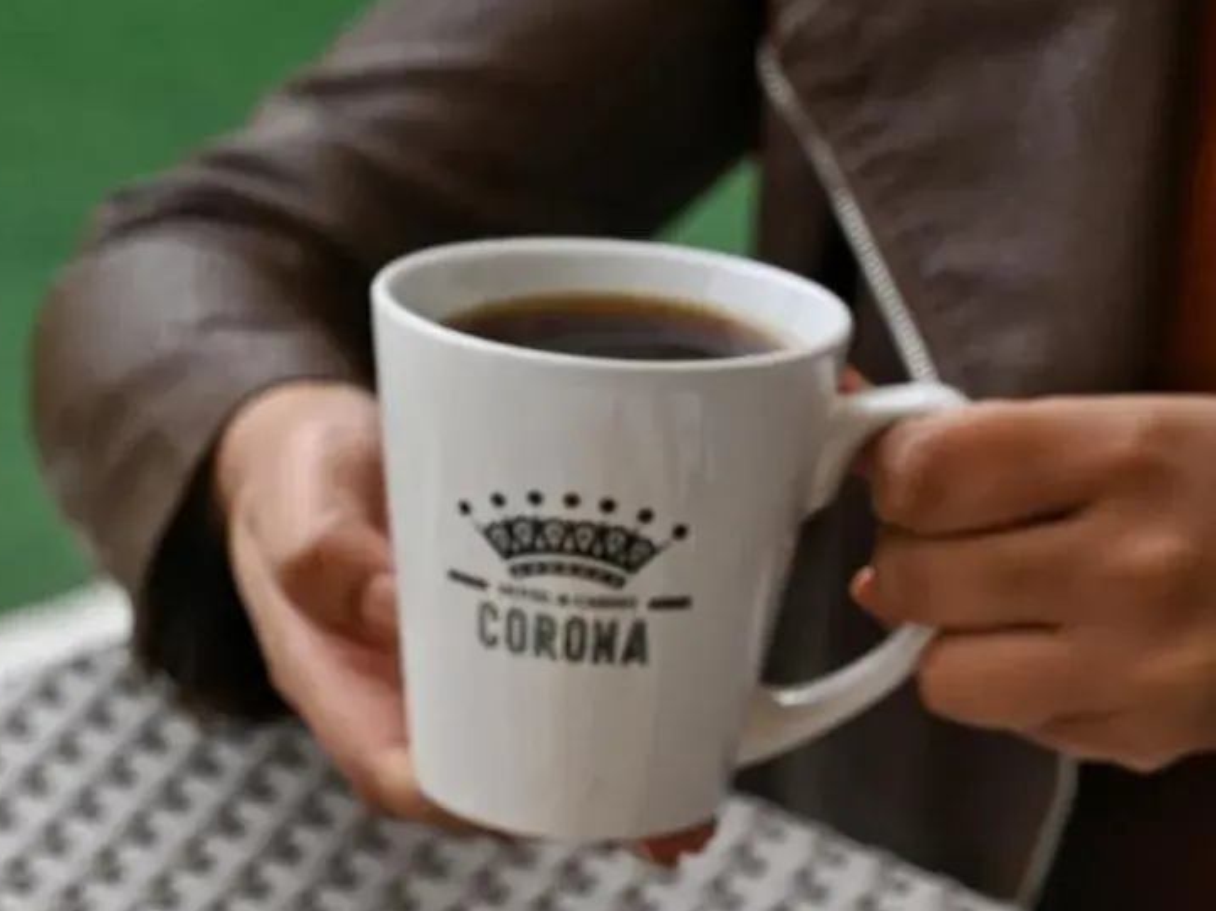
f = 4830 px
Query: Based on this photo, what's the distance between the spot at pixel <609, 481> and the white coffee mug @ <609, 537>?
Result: ~0.4 inches.
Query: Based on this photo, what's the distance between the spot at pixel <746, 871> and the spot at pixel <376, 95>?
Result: ~8.7 inches.
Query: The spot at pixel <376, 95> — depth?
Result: ~43.5 inches.
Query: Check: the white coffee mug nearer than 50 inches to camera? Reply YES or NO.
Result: YES.
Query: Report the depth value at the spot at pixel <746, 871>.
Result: ~39.5 inches.
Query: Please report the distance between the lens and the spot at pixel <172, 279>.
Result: ~41.9 inches.
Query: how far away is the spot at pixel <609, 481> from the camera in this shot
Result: ~30.8 inches.
